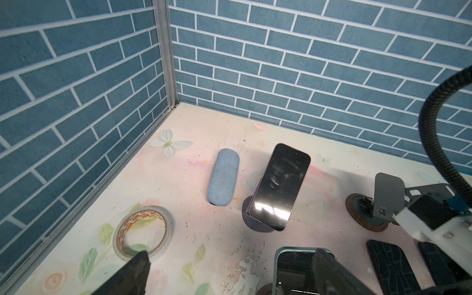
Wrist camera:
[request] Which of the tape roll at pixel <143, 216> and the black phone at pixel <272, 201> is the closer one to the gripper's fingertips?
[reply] black phone
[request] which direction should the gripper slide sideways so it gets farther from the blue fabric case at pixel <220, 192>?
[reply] right
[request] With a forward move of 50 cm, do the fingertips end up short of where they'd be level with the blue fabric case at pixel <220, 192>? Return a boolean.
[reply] false
